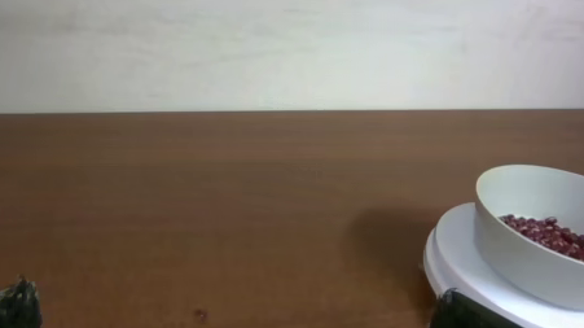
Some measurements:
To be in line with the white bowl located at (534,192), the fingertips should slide 23.6 cm to the right.
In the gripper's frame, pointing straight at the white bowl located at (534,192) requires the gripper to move down.
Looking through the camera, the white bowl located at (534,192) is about 33.7 cm away.
